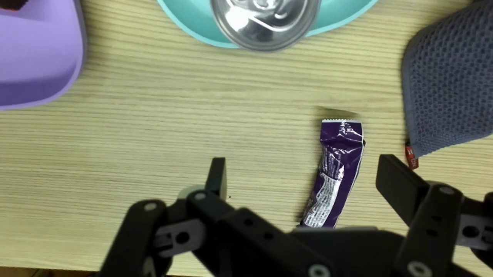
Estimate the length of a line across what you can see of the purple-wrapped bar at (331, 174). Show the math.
Physical size ≈ 3.7 cm
Edges: (317, 171), (355, 179)
Size in the image = √((355 − 317)² + (179 − 171)²) = 39 px
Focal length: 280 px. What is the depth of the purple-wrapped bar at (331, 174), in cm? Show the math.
Distance = focal length × physical size / size in the image = 280 × 3.7 / 39 = 26.6 cm
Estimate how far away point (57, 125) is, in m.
0.282
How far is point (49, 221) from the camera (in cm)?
33.8
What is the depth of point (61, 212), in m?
0.332
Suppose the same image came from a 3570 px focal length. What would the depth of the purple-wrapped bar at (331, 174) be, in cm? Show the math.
Distance = focal length × physical size / size in the image = 3570 × 3.7 / 39 = 338.7 cm
